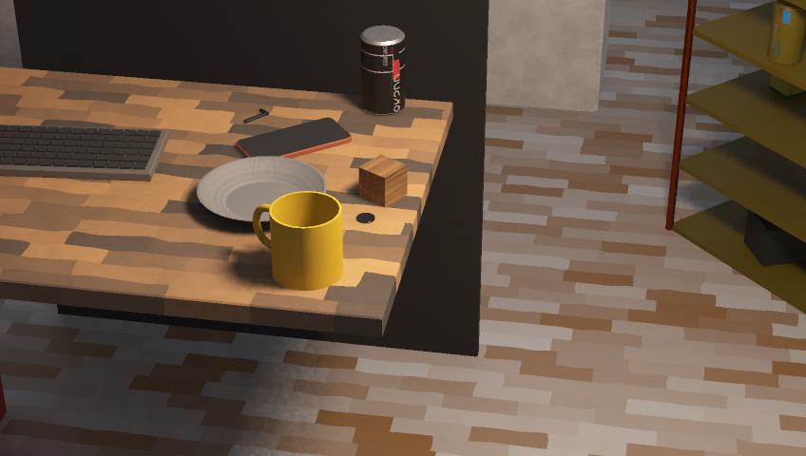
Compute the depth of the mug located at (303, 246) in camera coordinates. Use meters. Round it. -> Roughly 1.9 metres.
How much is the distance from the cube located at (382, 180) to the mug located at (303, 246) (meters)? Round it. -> Roughly 0.2 metres.
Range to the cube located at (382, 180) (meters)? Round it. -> Roughly 2.1 metres.
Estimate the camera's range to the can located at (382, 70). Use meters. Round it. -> Roughly 2.3 metres.
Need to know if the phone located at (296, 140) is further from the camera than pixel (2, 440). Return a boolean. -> False
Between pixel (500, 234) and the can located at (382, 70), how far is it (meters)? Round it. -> Roughly 1.2 metres.
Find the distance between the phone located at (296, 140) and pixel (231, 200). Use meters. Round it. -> Roughly 0.2 metres.
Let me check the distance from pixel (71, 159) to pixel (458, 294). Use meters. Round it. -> Roughly 1.0 metres.
